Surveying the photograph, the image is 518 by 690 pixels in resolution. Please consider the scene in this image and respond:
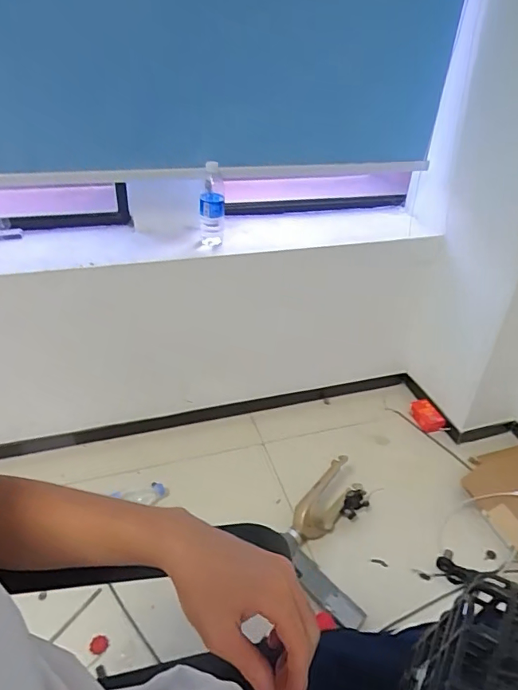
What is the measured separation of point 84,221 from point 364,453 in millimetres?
1034

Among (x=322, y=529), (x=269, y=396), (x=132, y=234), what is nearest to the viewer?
(x=322, y=529)

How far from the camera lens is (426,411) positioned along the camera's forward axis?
1.497m

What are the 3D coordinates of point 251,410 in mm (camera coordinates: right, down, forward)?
(-25, 215, 1518)

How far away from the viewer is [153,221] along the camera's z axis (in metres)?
1.270

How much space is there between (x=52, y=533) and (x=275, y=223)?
119.2 cm

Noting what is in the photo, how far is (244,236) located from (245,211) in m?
0.085

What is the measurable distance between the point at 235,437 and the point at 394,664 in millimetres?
1021

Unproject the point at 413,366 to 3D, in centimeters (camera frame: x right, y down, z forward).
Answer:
(54.5, 7.8, 164.3)

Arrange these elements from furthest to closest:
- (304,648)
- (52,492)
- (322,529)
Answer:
(322,529) → (52,492) → (304,648)

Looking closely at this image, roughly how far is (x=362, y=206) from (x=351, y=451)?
0.798 meters

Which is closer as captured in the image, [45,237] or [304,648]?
[304,648]

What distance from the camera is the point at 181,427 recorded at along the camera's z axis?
1448mm

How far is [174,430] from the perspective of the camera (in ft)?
4.674

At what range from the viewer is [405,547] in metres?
1.126

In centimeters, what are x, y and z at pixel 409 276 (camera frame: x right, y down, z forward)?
(48.3, -22.2, 149.3)

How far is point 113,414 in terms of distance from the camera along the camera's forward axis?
134.6 centimetres

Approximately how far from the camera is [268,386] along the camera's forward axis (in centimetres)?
150.3

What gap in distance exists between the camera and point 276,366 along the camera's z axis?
1487 millimetres

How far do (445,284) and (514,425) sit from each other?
0.500 metres

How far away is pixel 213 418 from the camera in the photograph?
147.6 centimetres

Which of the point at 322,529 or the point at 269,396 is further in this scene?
the point at 269,396

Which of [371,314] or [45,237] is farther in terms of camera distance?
[371,314]
